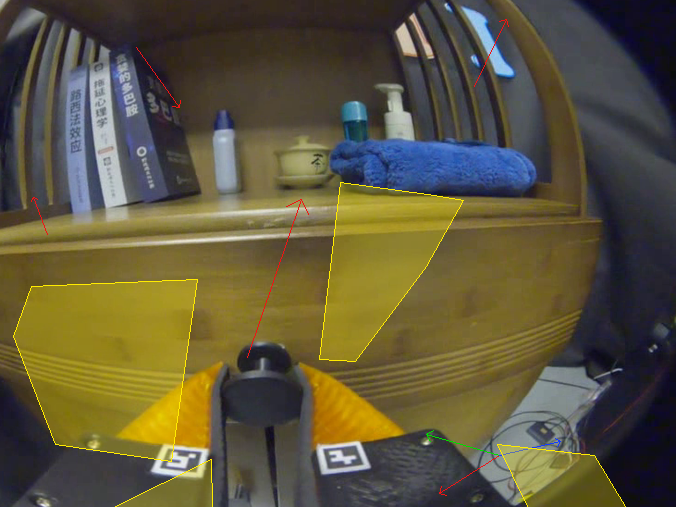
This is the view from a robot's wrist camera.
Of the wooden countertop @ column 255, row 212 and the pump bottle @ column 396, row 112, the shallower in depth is the wooden countertop.
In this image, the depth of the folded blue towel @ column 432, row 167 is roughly 22.6 centimetres.
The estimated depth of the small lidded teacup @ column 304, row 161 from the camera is 38.6 centimetres.
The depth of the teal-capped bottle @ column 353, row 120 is 40.1 centimetres.
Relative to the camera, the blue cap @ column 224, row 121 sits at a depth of 36.7 centimetres.
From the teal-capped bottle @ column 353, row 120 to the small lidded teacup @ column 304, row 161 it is 10.6 centimetres.
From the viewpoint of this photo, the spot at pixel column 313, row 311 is 15.3 centimetres away.
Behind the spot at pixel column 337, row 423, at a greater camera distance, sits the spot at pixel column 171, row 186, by 23.6 centimetres.
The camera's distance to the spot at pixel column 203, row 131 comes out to 43.8 centimetres.
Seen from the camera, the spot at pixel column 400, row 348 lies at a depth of 16.9 centimetres.
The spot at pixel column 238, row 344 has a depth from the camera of 14.9 centimetres.
